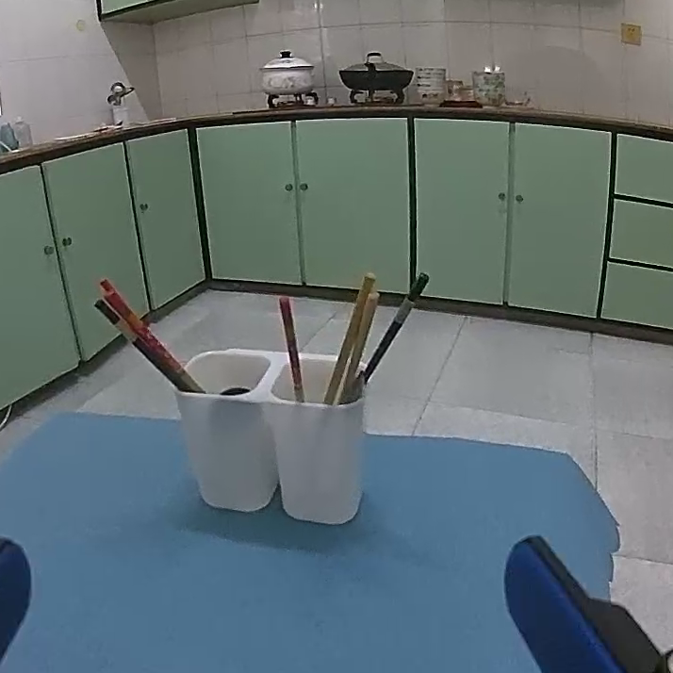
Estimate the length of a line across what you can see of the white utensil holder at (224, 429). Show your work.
True size ≈ 13.8 cm
Edge pixels: (224, 508), (231, 350)
Size in the image = √((231 - 224)² + (508 - 350)²) = 158 px
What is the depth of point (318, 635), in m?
0.378
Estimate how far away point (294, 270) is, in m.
2.429
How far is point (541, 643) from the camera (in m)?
0.091
